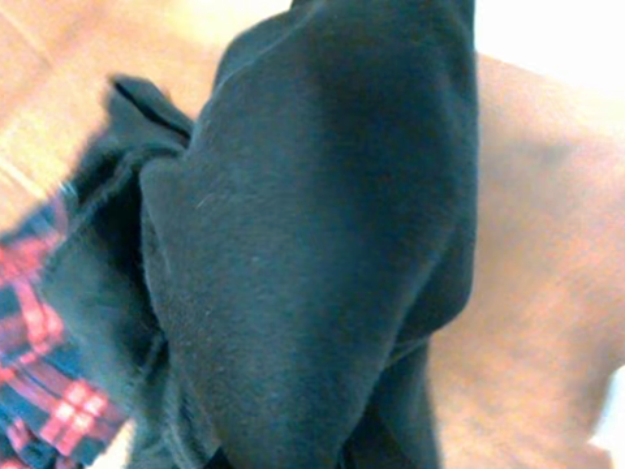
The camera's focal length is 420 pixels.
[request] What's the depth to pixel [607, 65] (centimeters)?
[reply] 39
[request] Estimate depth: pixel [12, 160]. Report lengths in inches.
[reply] 17
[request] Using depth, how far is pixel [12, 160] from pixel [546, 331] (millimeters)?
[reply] 542
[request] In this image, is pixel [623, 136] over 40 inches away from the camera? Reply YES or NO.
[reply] NO.
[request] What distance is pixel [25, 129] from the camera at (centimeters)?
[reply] 46
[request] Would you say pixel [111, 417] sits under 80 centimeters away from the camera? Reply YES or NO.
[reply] YES.
